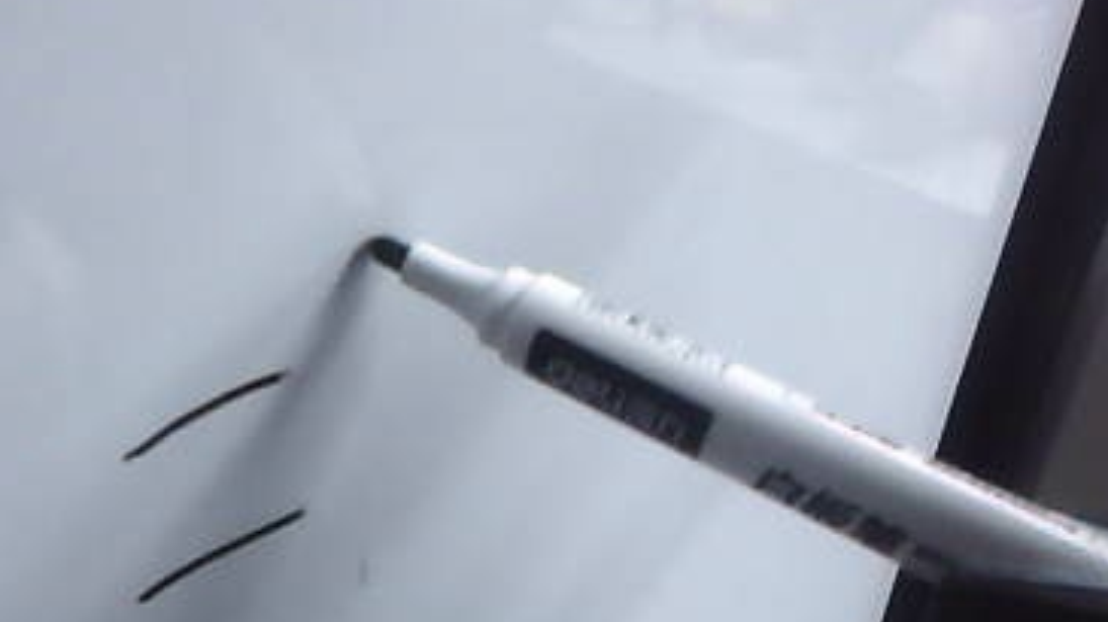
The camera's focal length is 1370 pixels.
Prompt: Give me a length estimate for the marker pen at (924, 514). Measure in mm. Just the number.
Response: 111

